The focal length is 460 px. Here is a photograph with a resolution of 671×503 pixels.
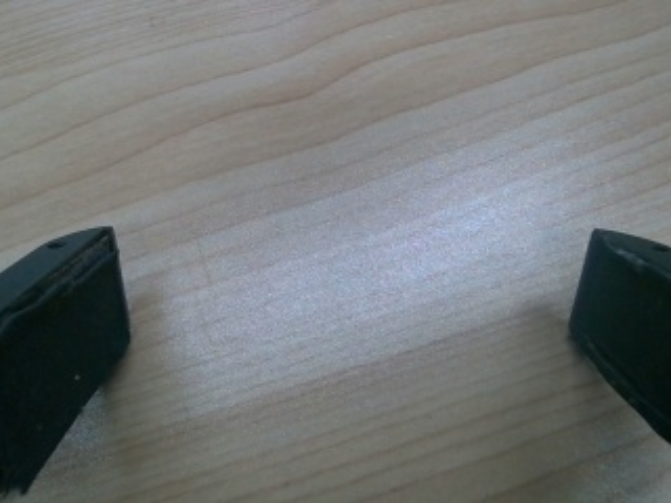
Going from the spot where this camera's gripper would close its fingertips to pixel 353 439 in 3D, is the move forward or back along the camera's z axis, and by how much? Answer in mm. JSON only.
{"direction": "back", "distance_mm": 19}

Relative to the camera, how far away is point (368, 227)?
11.0cm

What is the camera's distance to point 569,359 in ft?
0.333

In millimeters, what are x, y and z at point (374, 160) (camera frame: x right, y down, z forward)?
(10, -23, 116)

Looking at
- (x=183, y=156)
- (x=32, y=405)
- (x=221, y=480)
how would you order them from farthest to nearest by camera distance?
(x=183, y=156) → (x=221, y=480) → (x=32, y=405)

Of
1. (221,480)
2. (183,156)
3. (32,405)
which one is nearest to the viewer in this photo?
(32,405)

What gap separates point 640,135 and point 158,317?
13.2 cm

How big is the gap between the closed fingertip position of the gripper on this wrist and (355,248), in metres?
0.005

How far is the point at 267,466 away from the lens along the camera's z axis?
9.0cm

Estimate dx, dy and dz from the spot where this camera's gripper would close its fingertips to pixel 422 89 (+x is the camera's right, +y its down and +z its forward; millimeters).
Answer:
(17, -47, 13)

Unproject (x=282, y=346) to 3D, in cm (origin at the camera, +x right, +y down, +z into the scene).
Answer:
(-1.2, 2.1, 9.8)

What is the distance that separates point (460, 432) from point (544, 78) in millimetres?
98

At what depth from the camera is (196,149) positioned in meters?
0.114

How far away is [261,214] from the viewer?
10.9 cm

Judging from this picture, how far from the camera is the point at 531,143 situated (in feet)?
0.397

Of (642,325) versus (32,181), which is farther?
(32,181)

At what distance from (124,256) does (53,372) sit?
0.042 m

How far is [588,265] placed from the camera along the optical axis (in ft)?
0.257

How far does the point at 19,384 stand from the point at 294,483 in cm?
5.4

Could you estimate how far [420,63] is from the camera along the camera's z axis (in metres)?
0.129

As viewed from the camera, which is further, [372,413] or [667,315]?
[372,413]

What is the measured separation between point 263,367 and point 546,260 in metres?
0.070

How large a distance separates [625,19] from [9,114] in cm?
17.7

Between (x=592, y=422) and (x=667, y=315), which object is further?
(x=592, y=422)

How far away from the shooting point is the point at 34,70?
4.74 inches

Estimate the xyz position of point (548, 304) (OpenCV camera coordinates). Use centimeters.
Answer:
(4.9, 1.2, 10.6)

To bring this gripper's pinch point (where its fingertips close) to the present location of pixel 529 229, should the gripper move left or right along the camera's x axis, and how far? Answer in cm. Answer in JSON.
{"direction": "right", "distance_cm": 4.1}
